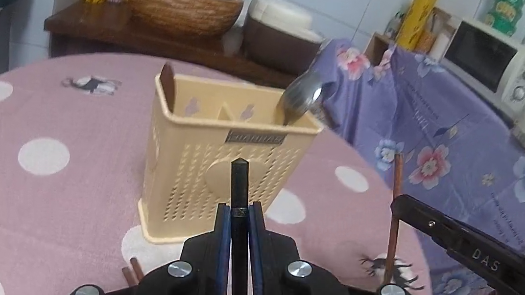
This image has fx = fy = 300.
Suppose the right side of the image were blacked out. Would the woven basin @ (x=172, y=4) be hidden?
no
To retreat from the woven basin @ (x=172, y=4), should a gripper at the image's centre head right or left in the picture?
right
